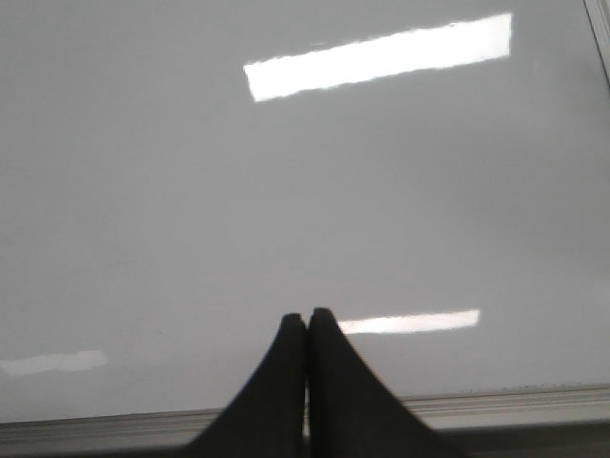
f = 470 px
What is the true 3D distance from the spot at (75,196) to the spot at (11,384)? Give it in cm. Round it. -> 12 centimeters
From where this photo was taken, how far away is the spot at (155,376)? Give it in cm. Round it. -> 28 centimeters
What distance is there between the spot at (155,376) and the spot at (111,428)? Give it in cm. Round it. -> 4 centimeters
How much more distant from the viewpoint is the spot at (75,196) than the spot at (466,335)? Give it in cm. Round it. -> 4 centimeters
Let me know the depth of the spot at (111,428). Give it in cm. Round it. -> 27 centimeters
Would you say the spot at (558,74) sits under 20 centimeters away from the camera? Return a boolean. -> False
